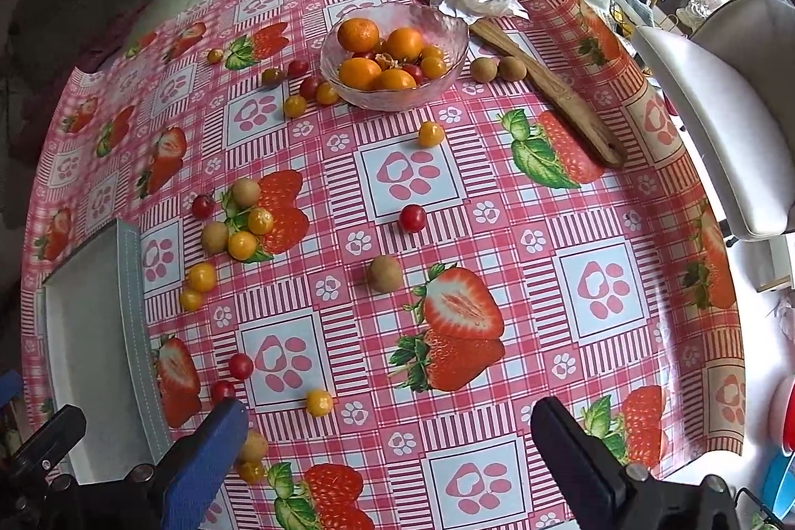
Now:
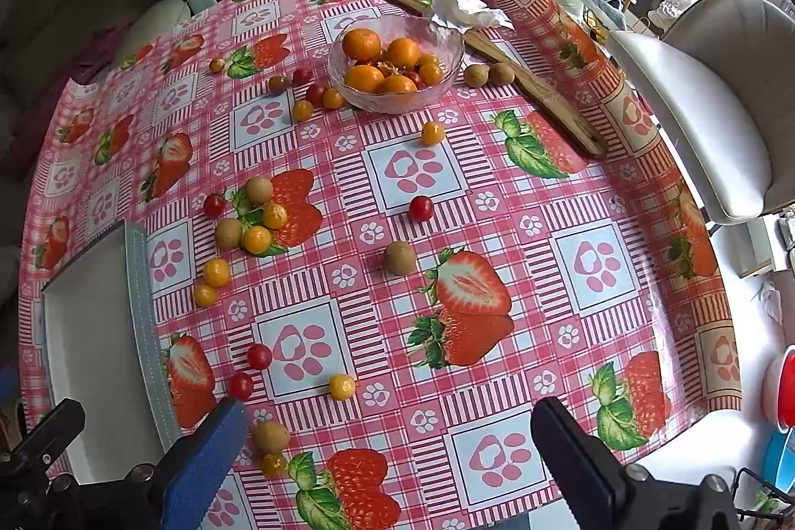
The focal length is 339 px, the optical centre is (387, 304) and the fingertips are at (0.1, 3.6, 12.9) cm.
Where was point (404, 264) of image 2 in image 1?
[390, 279]
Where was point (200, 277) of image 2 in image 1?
[187, 281]
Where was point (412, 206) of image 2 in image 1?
[402, 215]
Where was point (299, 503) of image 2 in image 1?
[277, 509]
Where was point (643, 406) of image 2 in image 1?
[638, 444]
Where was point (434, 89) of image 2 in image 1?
[434, 84]
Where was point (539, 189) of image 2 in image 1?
[545, 200]
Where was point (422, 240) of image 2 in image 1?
[411, 253]
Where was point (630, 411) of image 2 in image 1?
[622, 448]
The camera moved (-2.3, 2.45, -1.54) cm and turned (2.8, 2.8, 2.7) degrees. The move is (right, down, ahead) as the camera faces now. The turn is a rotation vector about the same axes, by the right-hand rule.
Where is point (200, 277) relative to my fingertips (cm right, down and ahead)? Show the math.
In image 1: (187, 281)
Lens distortion: too large to triangulate
Estimated depth ≈ 27.7 cm
Right of the camera ≈ -17.2 cm
Down from the camera ≈ -2.5 cm
From the fingertips = (right, down, depth) - fingertips = (-17.2, -2.5, 27.7) - (0.1, 3.6, 12.9) = (-17.3, -6.1, 14.8) cm
Would the fingertips close on that exact spot? no
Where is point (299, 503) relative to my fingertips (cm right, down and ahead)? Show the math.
In image 1: (277, 509)
Lens distortion: too large to triangulate
Estimated depth ≈ 23.8 cm
Right of the camera ≈ -7.3 cm
Down from the camera ≈ 16.4 cm
From the fingertips = (right, down, depth) - fingertips = (-7.3, 16.4, 23.8) - (0.1, 3.6, 12.9) = (-7.4, 12.8, 10.9) cm
Would the fingertips close on that exact spot? no
